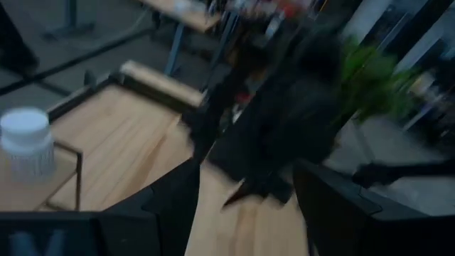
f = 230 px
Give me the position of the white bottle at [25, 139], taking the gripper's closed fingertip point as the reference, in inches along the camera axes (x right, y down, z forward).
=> [-9.6, -0.3, 6.1]
